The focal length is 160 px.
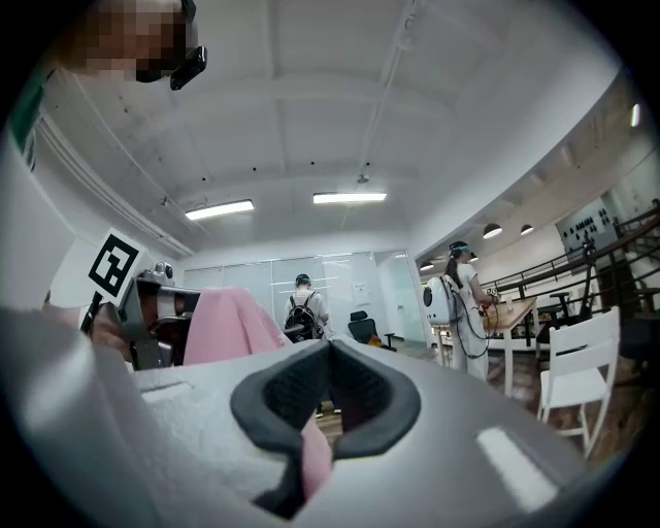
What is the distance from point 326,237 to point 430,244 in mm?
2314

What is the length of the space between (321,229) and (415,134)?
2750mm

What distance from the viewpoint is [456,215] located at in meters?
2.24

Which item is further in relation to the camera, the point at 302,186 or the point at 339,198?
the point at 302,186

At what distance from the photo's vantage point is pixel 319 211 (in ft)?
12.17

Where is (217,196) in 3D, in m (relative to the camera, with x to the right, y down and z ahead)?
(-2.421, -1.404, 2.691)

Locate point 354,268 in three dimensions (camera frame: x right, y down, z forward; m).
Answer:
(0.482, 0.123, 3.338)

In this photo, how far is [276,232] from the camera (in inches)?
135.93

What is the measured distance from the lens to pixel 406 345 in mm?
3402

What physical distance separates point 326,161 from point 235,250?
2715mm

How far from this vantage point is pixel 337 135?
2.17m

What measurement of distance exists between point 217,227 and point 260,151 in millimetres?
2227

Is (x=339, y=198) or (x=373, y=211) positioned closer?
(x=339, y=198)

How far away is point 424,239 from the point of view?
125.44 inches

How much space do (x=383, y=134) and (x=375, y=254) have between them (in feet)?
8.03

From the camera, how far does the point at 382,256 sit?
3.54 m

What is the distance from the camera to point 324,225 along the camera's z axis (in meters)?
3.63

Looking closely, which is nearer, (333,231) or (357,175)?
(357,175)

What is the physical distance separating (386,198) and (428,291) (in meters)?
3.11

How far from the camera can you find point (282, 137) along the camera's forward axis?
79.93 inches

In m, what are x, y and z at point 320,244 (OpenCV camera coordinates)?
(-0.265, -0.407, 3.460)
